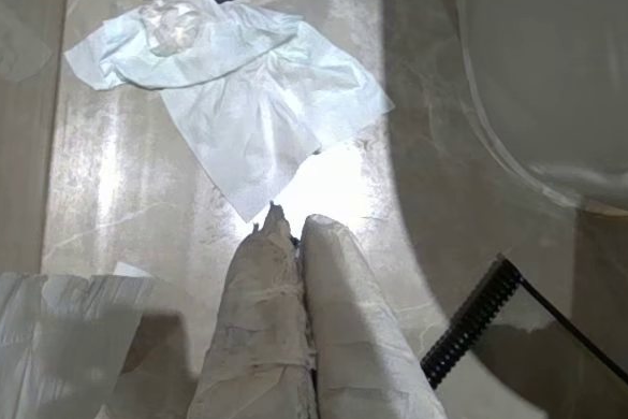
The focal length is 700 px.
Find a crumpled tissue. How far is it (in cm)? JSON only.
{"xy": [241, 89], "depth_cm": 61.0}
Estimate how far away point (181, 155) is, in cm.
62.2
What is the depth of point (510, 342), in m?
0.597
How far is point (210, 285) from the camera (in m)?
0.625
